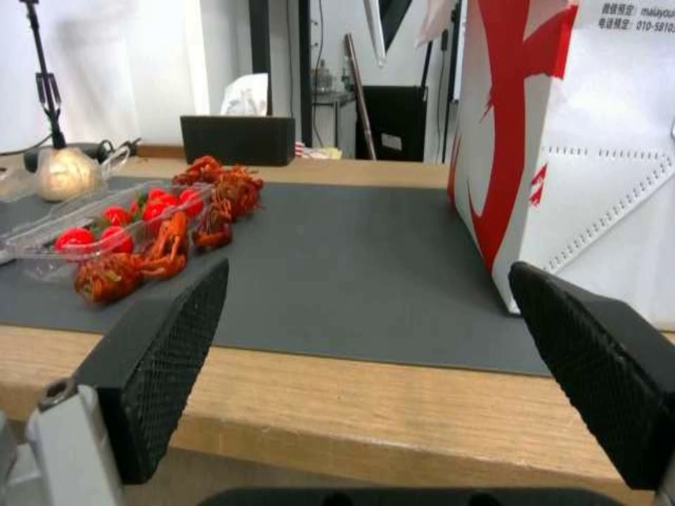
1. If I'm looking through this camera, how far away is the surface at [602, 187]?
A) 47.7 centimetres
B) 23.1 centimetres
B
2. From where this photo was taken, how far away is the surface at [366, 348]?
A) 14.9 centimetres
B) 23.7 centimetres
B
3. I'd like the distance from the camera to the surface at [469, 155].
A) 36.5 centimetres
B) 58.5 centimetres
A
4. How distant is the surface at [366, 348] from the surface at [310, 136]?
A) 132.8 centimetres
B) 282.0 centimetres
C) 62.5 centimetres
A
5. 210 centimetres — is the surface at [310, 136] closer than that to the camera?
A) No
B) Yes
B
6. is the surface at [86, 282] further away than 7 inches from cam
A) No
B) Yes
B
